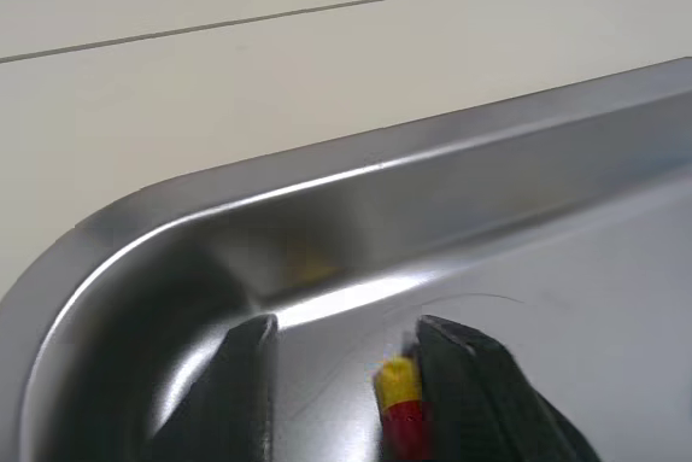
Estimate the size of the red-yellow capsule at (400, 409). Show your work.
True size ≈ 2.0 cm
Edges: (393, 358), (408, 458)
Size in the image = √((408 - 393)² + (458 - 358)²) = 101 px
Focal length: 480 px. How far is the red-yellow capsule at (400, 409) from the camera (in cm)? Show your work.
Distance = focal length · true size / size in the image = 480 · 2.0 / 101 = 9.5 cm
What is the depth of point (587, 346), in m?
0.106
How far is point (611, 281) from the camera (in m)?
0.116
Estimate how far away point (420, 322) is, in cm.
10.1
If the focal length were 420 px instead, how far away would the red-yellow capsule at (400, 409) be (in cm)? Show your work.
Distance = focal length · true size / size in the image = 420 · 2.0 / 101 = 8.3 cm
